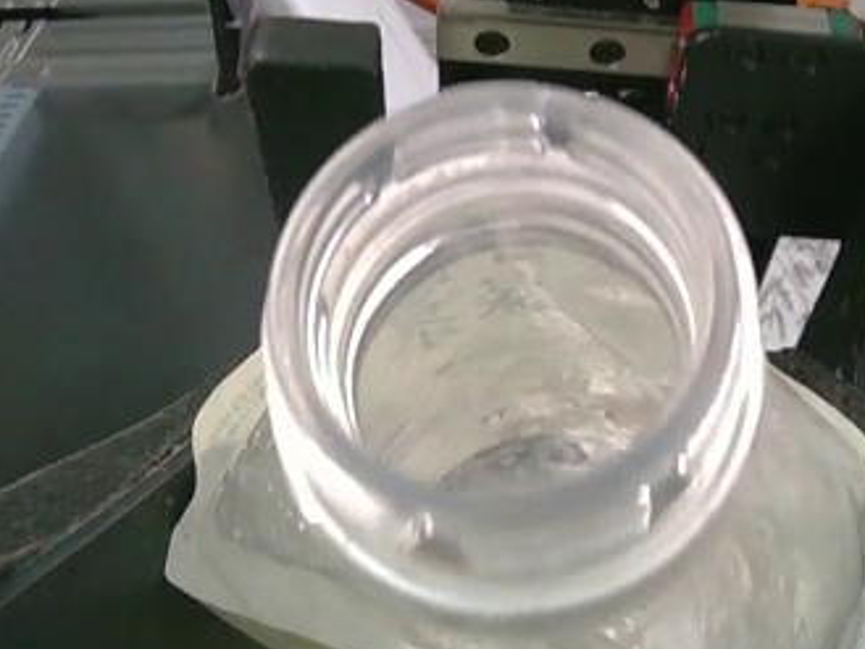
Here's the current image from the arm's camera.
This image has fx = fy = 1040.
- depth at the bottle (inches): 3.2
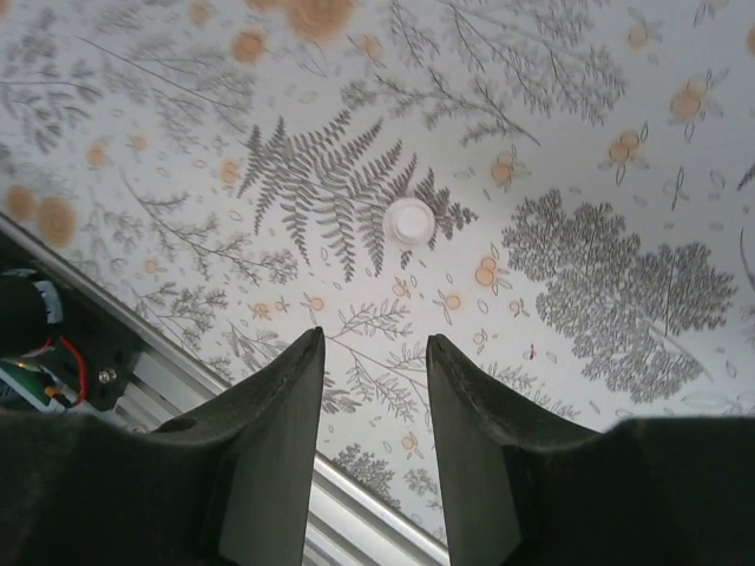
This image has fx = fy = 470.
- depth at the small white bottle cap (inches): 11.0
